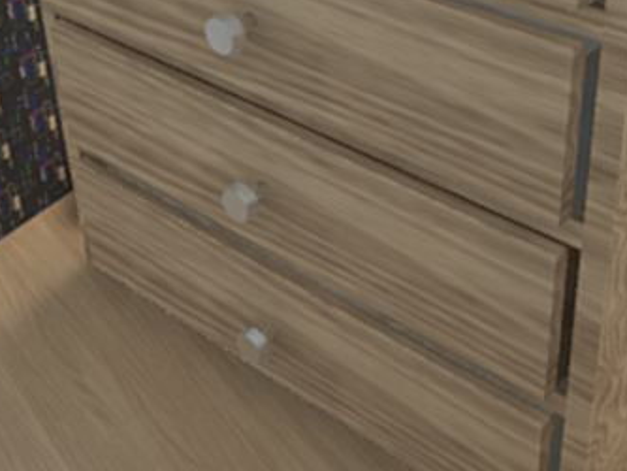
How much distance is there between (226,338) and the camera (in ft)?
3.15

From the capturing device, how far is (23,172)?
111.2 centimetres

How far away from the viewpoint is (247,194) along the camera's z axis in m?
0.80

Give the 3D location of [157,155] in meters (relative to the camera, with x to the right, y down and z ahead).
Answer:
(-0.116, -0.059, 0.899)

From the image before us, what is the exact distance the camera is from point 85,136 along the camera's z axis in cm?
95.9

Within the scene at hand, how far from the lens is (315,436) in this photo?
0.92m

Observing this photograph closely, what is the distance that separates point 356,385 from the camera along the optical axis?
0.87 meters

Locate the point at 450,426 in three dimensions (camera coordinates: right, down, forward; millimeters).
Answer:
(89, 123, 814)

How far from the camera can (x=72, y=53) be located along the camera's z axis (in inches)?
35.91

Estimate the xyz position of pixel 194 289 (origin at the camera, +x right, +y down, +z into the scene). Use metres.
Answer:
(-0.093, 0.042, 0.957)

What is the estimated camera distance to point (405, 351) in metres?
0.81

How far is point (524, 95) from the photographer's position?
628 millimetres
